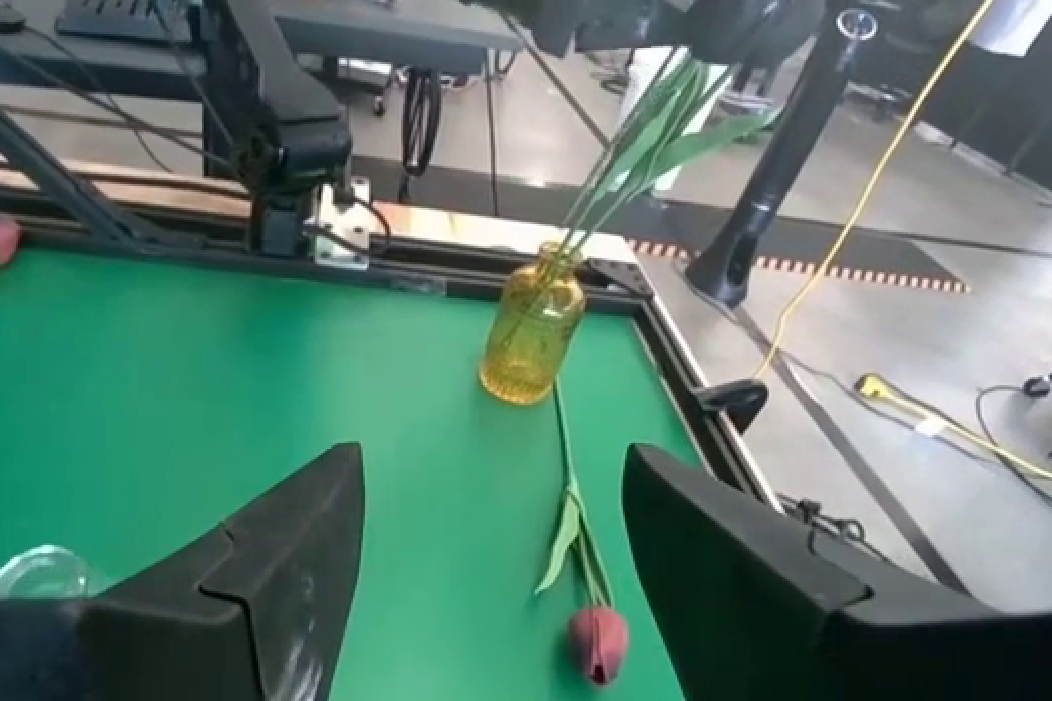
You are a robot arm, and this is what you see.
the yellow vase vs the leaf at (568, 531) nearer camera	the leaf
the yellow vase width across	60 mm
Distance (the leaf at (568, 531), the yellow vase at (544, 303))	169 mm
